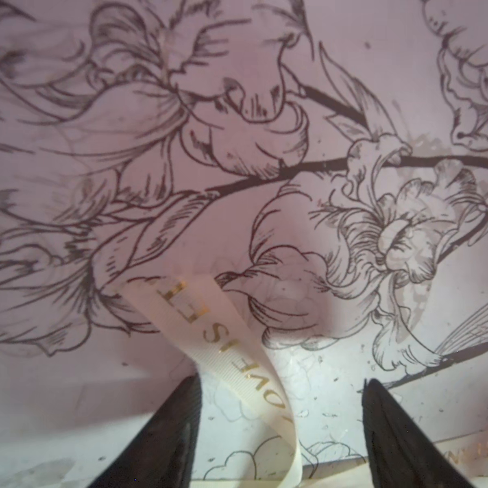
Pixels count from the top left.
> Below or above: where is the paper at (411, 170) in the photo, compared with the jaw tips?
above
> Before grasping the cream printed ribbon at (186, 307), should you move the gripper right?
no
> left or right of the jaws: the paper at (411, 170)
right
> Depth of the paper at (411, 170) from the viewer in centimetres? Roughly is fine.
approx. 10 centimeters
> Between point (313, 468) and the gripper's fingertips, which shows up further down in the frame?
point (313, 468)
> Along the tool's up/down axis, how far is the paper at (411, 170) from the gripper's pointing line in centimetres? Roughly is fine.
up by 6 centimeters
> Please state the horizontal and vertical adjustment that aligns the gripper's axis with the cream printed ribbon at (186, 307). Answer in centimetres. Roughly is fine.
left by 3 centimeters, then up by 3 centimeters
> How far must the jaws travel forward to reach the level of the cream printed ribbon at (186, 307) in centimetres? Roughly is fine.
approx. 1 centimeter
